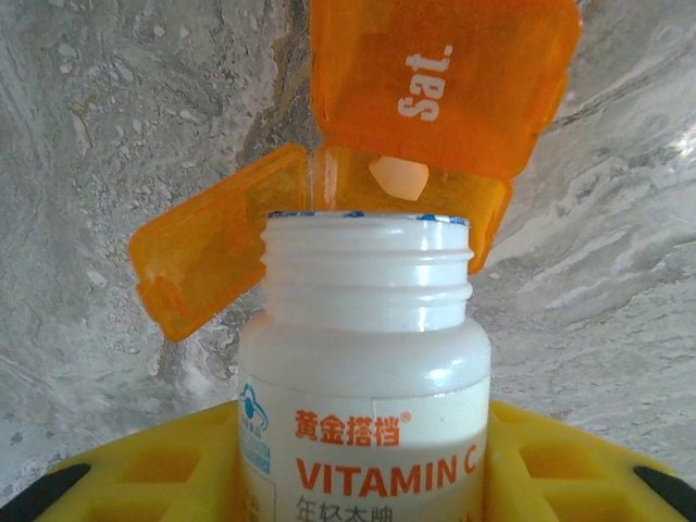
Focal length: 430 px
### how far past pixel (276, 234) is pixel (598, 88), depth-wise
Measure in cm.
2.0

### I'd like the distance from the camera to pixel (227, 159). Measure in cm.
12.3

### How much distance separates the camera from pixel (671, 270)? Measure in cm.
10.5

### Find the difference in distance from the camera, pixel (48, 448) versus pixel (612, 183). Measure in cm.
40.4

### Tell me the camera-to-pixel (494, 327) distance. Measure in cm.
13.8

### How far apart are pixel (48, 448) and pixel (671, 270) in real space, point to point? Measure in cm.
62.9

